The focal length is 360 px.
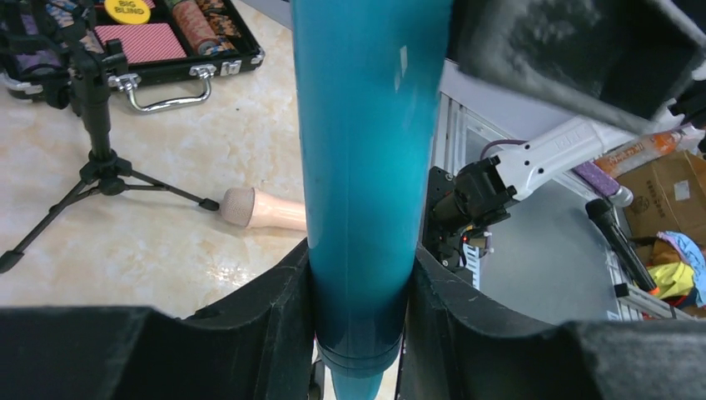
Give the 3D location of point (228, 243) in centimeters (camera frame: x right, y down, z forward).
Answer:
(-15.6, 5.2, 43.0)

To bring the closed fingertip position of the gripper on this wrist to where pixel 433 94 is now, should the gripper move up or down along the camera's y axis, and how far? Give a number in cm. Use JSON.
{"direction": "up", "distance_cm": 4.4}

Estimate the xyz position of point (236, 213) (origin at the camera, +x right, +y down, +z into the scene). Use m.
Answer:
(-0.141, 0.016, 0.415)

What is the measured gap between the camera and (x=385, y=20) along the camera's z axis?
6.8cm

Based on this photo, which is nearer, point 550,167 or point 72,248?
point 72,248

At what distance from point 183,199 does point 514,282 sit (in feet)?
1.805

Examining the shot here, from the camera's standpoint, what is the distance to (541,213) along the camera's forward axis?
773 mm

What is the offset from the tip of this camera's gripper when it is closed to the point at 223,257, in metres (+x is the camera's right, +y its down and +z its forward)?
(-0.158, 0.048, 0.270)

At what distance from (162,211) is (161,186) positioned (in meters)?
0.040

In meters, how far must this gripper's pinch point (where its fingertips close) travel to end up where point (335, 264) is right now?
0.046

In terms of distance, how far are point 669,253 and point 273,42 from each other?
274.6cm

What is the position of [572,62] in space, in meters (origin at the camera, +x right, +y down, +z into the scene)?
(0.040, -0.025, 0.066)

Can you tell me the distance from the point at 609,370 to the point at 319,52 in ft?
0.228

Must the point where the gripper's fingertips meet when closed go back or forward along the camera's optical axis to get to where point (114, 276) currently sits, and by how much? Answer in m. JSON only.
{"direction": "forward", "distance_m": 0.211}

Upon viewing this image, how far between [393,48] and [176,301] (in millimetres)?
389

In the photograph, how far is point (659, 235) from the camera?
232.9cm

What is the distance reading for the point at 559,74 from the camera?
6.4cm

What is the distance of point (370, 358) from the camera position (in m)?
0.125

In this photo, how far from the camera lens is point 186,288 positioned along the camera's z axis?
0.387m

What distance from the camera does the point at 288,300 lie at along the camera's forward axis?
87mm

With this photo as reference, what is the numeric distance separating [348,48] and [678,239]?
3023 mm

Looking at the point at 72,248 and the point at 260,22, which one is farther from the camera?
the point at 260,22

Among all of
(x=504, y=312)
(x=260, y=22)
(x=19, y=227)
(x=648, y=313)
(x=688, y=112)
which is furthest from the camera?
(x=648, y=313)

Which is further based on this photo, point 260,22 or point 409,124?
point 260,22

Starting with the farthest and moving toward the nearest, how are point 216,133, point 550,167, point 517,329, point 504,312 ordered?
point 216,133 → point 550,167 → point 504,312 → point 517,329

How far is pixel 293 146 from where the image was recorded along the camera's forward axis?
537 millimetres

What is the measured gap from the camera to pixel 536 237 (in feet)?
2.388
